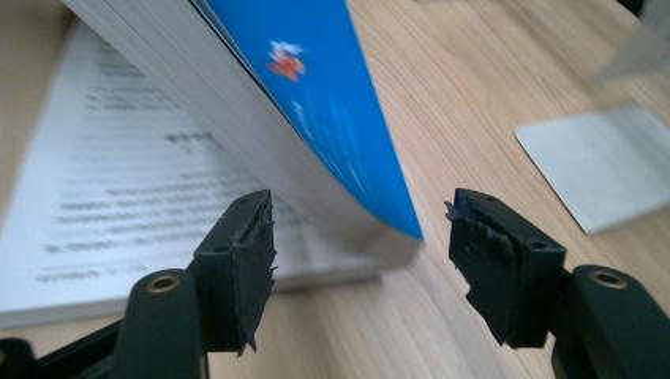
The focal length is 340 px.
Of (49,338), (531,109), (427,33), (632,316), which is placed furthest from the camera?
(427,33)

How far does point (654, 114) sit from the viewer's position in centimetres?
27.5

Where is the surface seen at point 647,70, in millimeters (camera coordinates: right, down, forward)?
(237, -90, 259)

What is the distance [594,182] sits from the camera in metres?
0.22

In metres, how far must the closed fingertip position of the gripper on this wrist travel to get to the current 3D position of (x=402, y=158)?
0.11

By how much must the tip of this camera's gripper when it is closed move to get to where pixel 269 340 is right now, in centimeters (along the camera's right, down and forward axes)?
(-3.7, 5.9, 3.6)

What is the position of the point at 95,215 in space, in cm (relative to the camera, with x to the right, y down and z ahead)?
(-11.5, 1.3, 16.4)

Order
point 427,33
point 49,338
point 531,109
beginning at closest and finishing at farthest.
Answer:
point 49,338 < point 531,109 < point 427,33

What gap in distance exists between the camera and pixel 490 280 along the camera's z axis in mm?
82

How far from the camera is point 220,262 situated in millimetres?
66

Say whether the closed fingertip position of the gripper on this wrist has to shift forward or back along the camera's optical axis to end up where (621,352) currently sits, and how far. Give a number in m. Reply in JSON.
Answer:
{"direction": "back", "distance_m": 0.064}

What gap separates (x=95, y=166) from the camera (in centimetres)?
17.8

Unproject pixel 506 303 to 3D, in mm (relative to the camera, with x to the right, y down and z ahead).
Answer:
(38, 25, 75)

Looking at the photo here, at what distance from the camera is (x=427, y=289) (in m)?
0.17

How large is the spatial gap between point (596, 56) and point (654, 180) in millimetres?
136

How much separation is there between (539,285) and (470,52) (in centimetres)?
25.7

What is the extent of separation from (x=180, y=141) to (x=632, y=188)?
11.36 inches

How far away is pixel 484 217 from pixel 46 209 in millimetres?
191

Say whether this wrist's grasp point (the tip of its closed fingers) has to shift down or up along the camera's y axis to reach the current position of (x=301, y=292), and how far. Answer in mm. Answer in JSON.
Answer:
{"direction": "down", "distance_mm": 42}

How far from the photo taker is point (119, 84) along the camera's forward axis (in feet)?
0.68

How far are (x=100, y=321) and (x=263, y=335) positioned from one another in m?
0.07

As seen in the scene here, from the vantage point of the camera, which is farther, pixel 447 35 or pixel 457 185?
pixel 447 35

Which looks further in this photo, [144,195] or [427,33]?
[427,33]

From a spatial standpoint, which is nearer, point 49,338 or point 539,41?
point 49,338

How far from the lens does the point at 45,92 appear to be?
0.649 feet

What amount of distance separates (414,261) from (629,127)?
220 millimetres

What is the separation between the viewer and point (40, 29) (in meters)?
0.22
